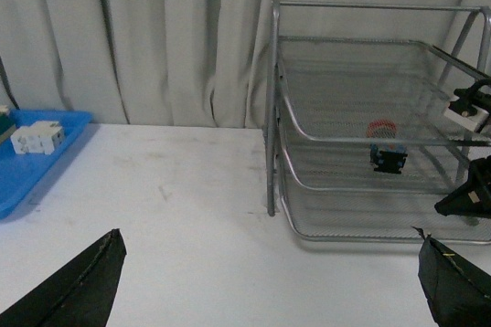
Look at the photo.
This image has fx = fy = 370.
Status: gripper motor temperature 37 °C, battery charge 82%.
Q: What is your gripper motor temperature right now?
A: It's 37 °C.
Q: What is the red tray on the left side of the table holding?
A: The tray is blue, not red; it holds some white items.
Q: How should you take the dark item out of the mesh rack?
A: Grip it gently and avoid snagging the mesh.
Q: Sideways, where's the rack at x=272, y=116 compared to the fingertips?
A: 4.4 cm right
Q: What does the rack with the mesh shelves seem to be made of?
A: It seems to be made of silver-coloured metal.
